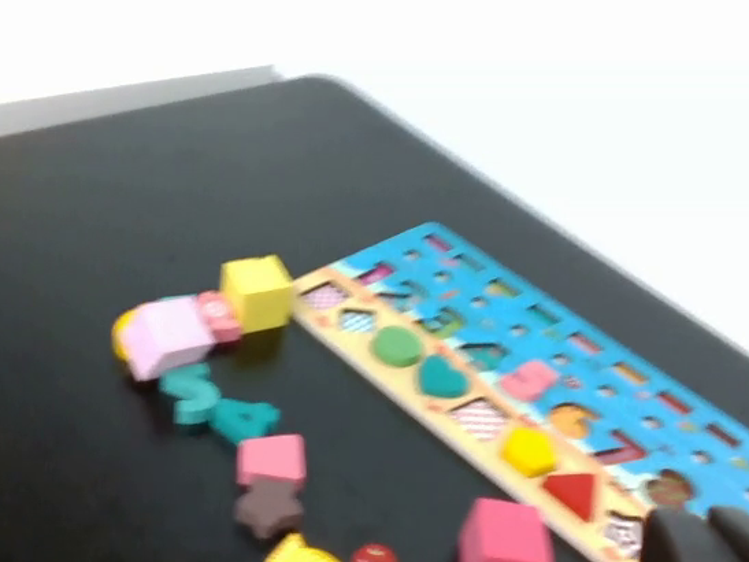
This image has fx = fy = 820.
The pentagon seen at (527, 448): how wide? -> Roughly 3.2 cm
